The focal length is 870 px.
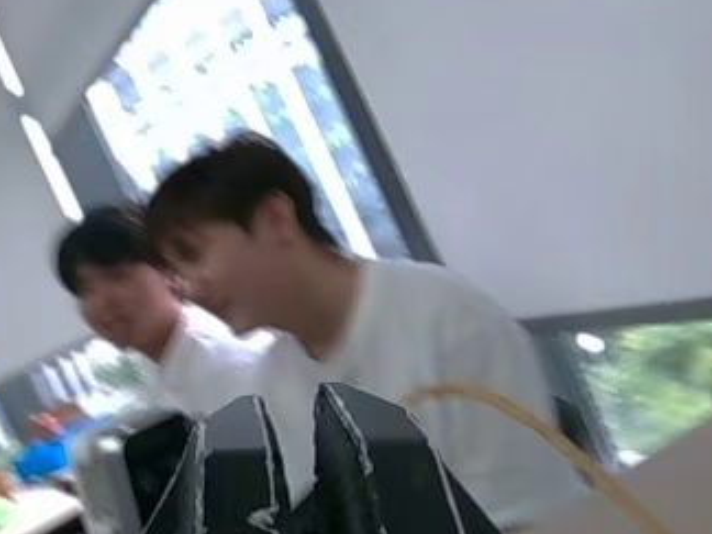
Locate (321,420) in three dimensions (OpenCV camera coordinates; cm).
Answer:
(-0.4, 1.6, 9.3)

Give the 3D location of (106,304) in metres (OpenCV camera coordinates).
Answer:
(-0.330, 0.049, 1.120)

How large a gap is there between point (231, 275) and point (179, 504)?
2.723ft

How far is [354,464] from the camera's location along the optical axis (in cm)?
8.0

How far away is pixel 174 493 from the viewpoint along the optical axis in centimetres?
7.6

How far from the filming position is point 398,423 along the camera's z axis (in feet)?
0.282

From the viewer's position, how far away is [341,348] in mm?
936

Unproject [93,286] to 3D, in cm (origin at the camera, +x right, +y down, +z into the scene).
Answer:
(-34.7, 2.5, 111.5)

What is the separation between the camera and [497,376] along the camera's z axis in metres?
0.925

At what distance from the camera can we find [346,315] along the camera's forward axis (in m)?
0.933

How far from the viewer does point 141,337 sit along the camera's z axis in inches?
45.13

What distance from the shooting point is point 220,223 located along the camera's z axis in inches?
34.81

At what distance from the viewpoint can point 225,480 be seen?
76mm
